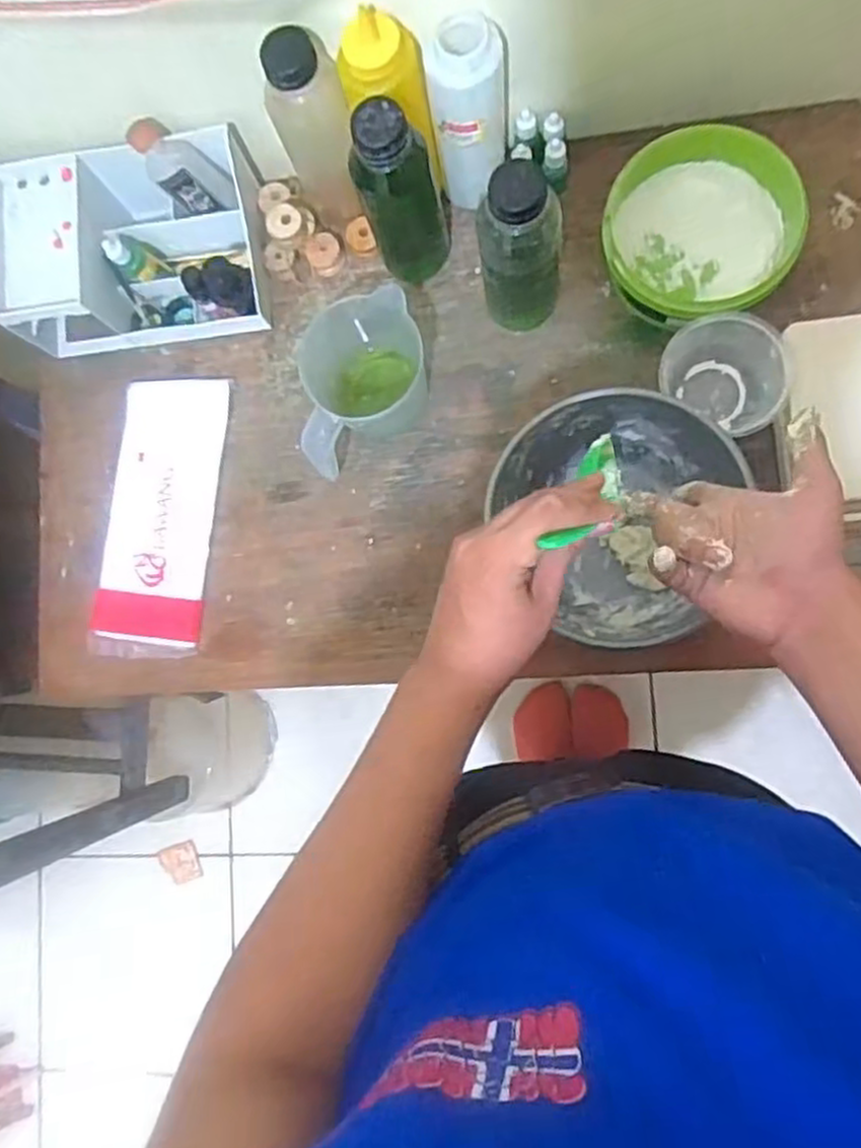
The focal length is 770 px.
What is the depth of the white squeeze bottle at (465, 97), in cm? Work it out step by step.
Opposite edges: (465, 11), (465, 210)
Real span ≈ 16.4 cm
Span in pixels = 210 - 11 = 199 px
Depth = focal length · real span / span in pixels = 770 · 16.4 / 199 = 63.5 cm
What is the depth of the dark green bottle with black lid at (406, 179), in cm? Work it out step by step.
Opposite edges: (368, 98), (428, 280)
Real span ≈ 15.9 cm
Span in pixels = √((428 - 368)² + (280 - 98)²) = 192 px
Depth = focal length · real span / span in pixels = 770 · 15.9 / 192 = 63.8 cm
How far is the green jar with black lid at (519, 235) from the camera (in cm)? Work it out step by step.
Opposite edges: (518, 160), (518, 333)
Real span ≈ 14.0 cm
Span in pixels = 333 - 160 = 173 px
Depth = focal length · real span / span in pixels = 770 · 14.0 / 173 = 62.3 cm
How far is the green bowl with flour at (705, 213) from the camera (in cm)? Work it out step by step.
Opposite edges: (600, 225), (808, 225)
Real span ≈ 17.8 cm
Span in pixels = 808 - 600 = 208 px
Depth = focal length · real span / span in pixels = 770 · 17.8 / 208 = 65.9 cm
